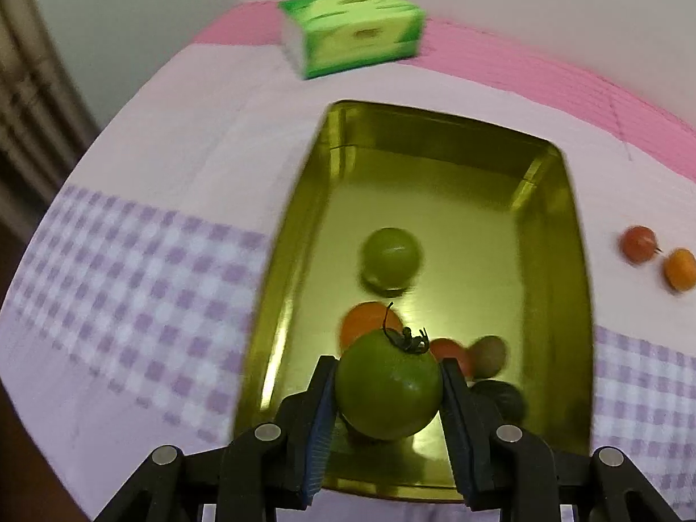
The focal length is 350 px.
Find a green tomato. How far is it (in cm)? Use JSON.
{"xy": [386, 388], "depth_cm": 9.9}
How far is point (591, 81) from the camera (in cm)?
36.8
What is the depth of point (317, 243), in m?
0.228
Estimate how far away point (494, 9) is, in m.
0.354
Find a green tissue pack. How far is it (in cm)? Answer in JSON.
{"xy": [332, 32], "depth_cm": 26.8}
